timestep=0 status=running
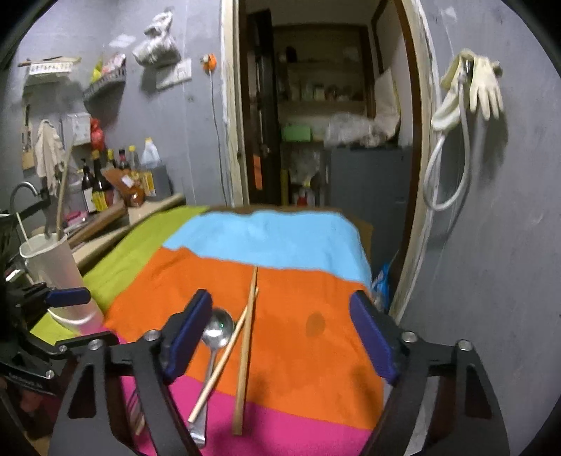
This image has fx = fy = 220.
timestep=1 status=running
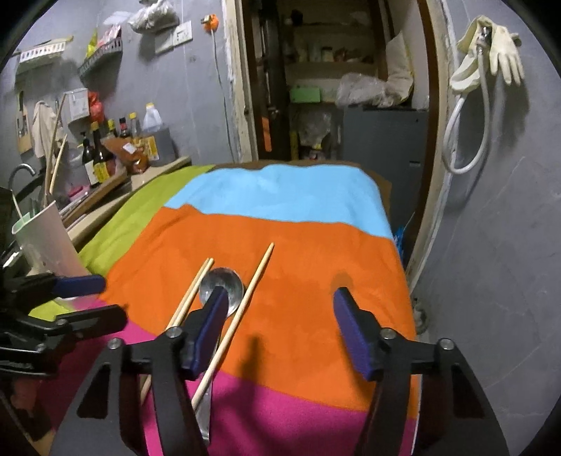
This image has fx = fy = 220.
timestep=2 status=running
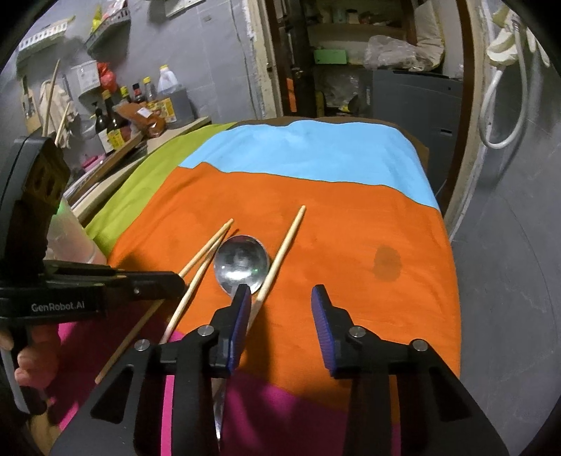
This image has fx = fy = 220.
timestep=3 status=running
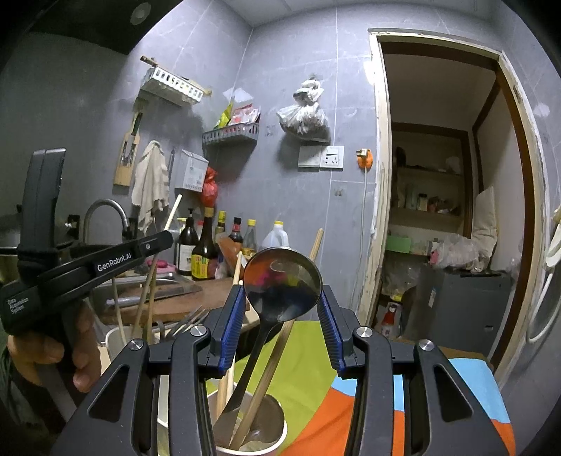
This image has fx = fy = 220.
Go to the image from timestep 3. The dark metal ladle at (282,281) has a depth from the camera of 11.2 centimeters.
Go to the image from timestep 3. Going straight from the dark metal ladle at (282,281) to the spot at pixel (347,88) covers 86.5 centimeters.
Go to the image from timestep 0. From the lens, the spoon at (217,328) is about 20.2 centimeters away.
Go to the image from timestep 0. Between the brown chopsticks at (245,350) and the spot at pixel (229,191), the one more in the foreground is the brown chopsticks at (245,350).
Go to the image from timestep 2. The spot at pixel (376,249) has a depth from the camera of 15.2 centimeters.
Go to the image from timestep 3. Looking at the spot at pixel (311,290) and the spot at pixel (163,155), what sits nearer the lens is the spot at pixel (311,290).
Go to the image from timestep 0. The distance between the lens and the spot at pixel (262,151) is 139.1 centimeters.
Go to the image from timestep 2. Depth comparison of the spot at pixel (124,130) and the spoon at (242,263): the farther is the spot at pixel (124,130).
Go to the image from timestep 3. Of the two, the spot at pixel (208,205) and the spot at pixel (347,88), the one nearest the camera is the spot at pixel (347,88).
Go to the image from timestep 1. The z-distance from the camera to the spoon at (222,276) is 18.6 centimeters.
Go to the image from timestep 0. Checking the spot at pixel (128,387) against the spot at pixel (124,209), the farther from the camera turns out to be the spot at pixel (124,209).
